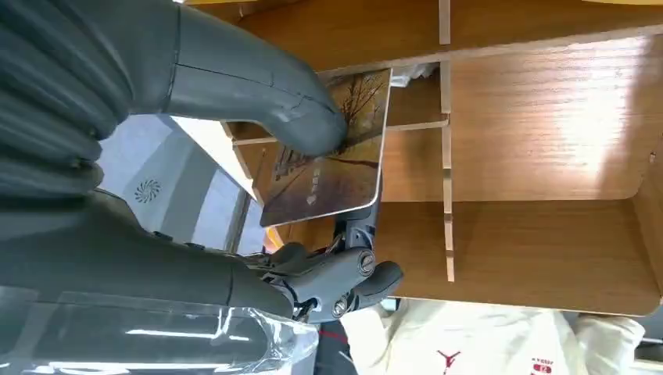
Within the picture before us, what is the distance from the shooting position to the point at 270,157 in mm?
181

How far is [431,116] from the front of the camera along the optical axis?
0.427 ft

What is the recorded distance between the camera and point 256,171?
0.174 meters

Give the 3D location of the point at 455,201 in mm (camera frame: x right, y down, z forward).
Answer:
(78, 8, 212)

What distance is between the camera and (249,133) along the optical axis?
0.525ft

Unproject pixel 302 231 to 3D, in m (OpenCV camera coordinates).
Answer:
(-0.020, 0.028, 0.226)

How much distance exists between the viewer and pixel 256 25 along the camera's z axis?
15.5 centimetres

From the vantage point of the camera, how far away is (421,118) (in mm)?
131

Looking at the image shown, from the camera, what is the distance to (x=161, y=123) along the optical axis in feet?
5.454

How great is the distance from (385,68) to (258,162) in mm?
84

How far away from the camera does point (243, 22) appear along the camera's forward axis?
0.524ft
